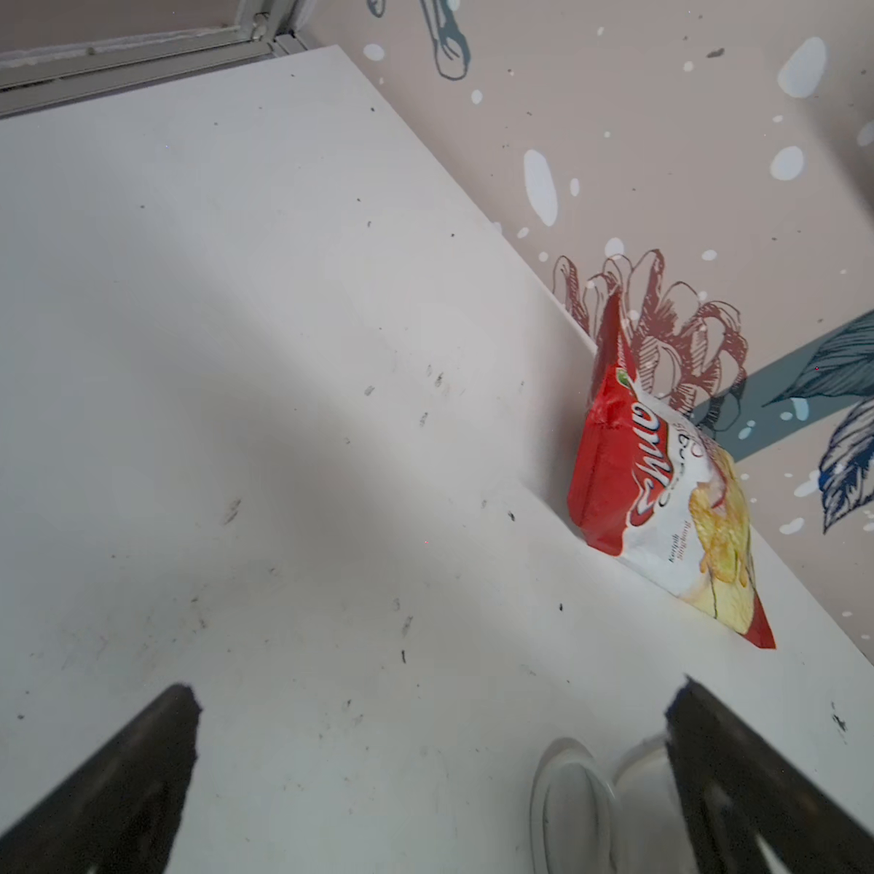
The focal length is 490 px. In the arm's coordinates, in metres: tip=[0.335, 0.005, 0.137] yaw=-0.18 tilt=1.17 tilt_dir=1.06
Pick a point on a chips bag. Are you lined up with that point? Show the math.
Chips bag: pixel (660, 508)
Spot straight below the gripper: (211, 743)
Error right in the picture: about 0.291 m
Error up in the picture: about 0.150 m
Picture right, in the arm's axes = (cos(yaw), sin(yaw)) = (cos(-0.18), sin(-0.18)) = (0.984, -0.179)
Picture up, in the arm's axes = (-sin(yaw), cos(yaw)) = (0.179, 0.984)
Move = error right * picture right + error up * picture up = 0.291 * (0.984, -0.179) + 0.150 * (0.179, 0.984) = (0.313, 0.096) m
Target = tip + move = (0.335, 0.005) + (0.313, 0.096) = (0.648, 0.101) m
Length of the move = sqrt(0.313^2 + 0.096^2) = 0.327 m
Lined up (within 0.02 m)? 0.327 >= 0.02, so no
